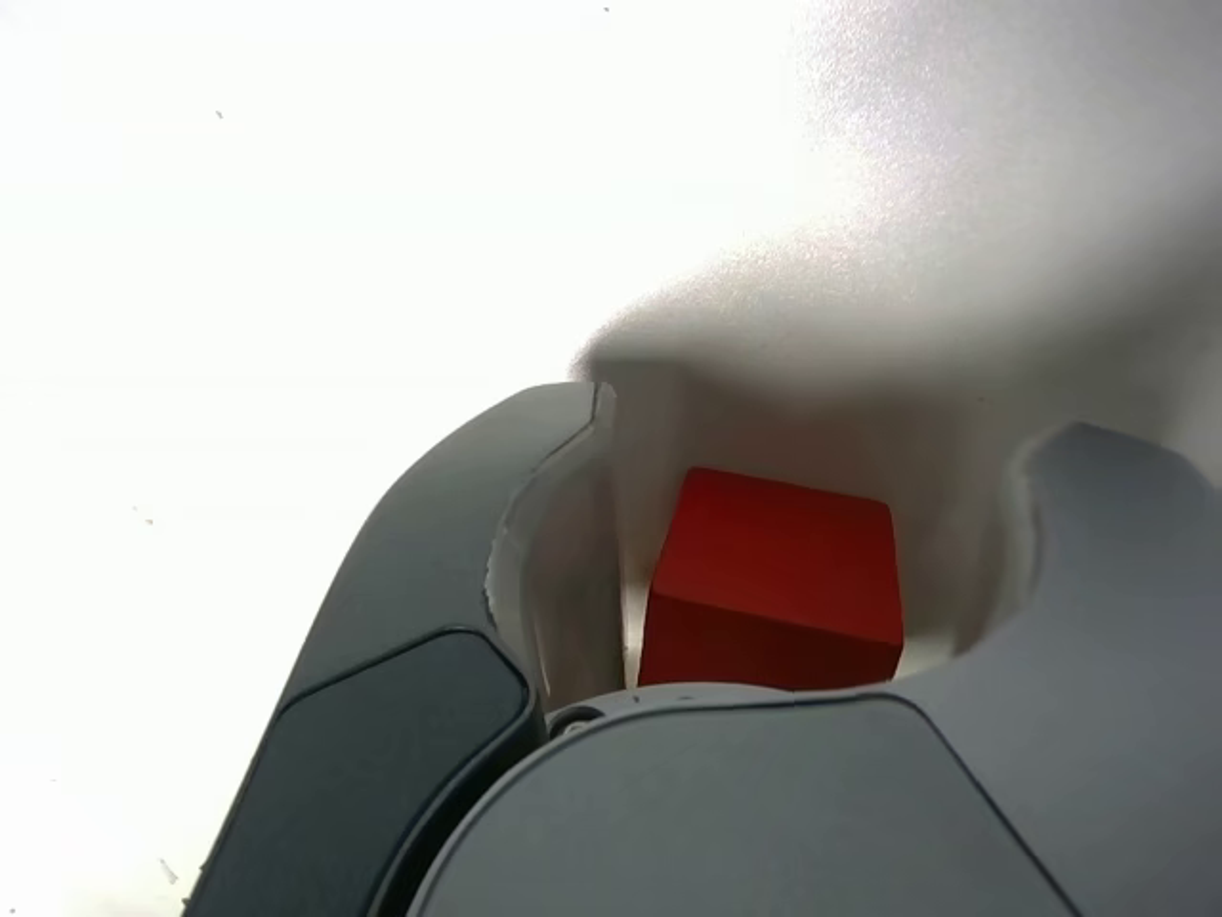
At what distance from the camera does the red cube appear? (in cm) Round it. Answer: 13 centimeters
